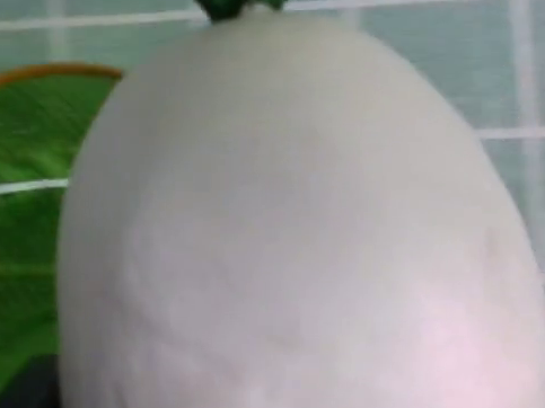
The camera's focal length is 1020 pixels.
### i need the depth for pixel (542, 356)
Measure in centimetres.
about 9.9 cm

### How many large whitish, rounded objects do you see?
There is one large whitish, rounded object.

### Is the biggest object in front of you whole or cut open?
Whole, as far as visible

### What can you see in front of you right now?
A large, smooth, whitish vegetable, possibly a radish, with a bit of green at its top fills most of the view, with a pale green surface crossed by white lines behind it and a green item with a brown edge to the left.

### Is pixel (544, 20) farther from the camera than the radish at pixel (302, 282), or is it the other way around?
pixel (544, 20)

